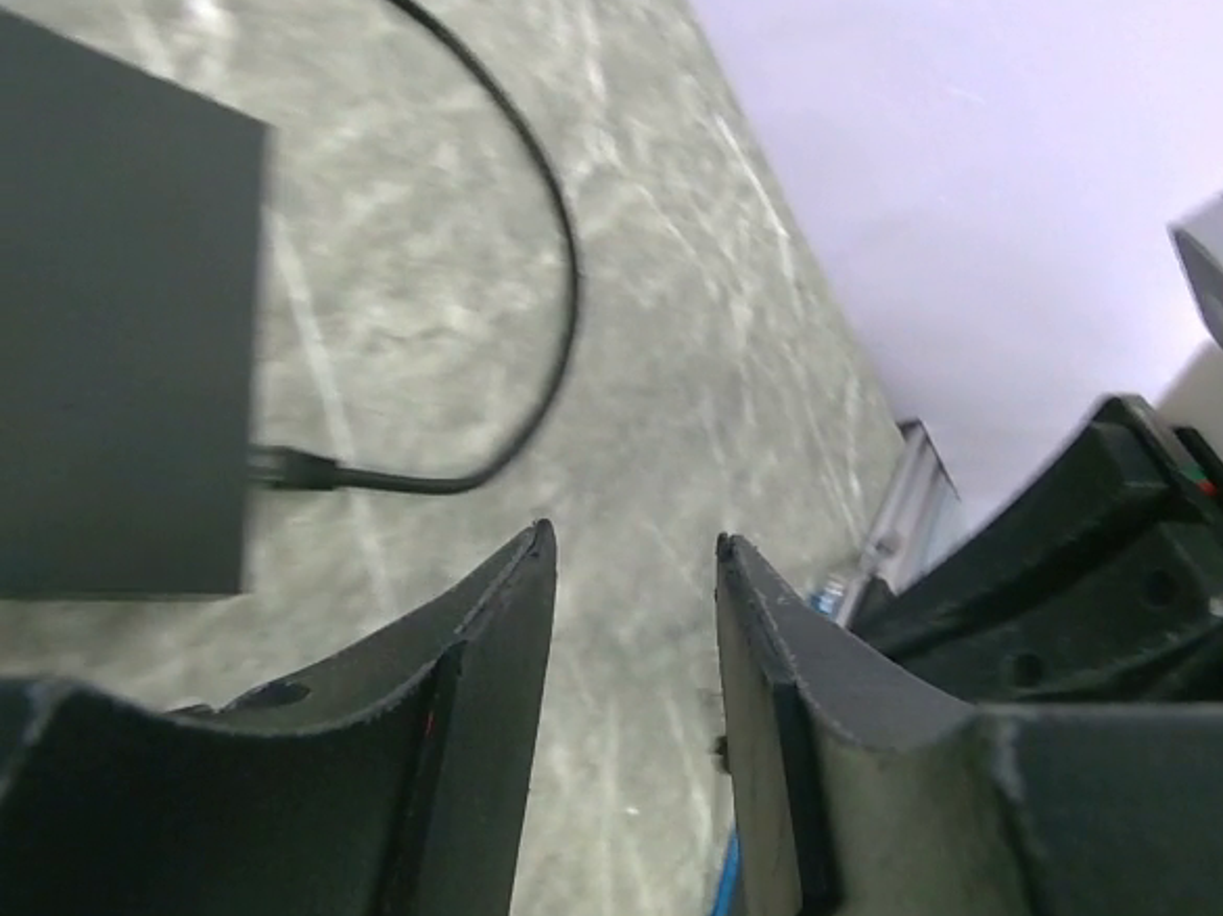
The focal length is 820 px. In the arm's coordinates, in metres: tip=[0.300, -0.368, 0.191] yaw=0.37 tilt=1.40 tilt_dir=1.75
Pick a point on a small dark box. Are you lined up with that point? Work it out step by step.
Small dark box: at (132, 178)
Where the gripper would land if lowered straight down: (232, 656)
Error right in the picture ≈ -0.071 m
Error up in the picture ≈ 0.124 m
Picture right, in the arm's axes = (cos(yaw), sin(yaw)) = (cos(0.37), sin(0.37)) = (0.932, 0.362)
Picture up, in the arm's axes = (-sin(yaw), cos(yaw)) = (-0.362, 0.932)
Move = error right × picture right + error up × picture up = -0.071 × (0.932, 0.362) + 0.124 × (-0.362, 0.932) = (-0.111, 0.090) m
Target = tip + move = (0.300, -0.368) + (-0.111, 0.090) = (0.189, -0.278) m
Distance to move = √((-0.111)² + 0.090²) = 0.143 m
Lined up (within 0.02 m)? 0.143 ≥ 0.02, so no
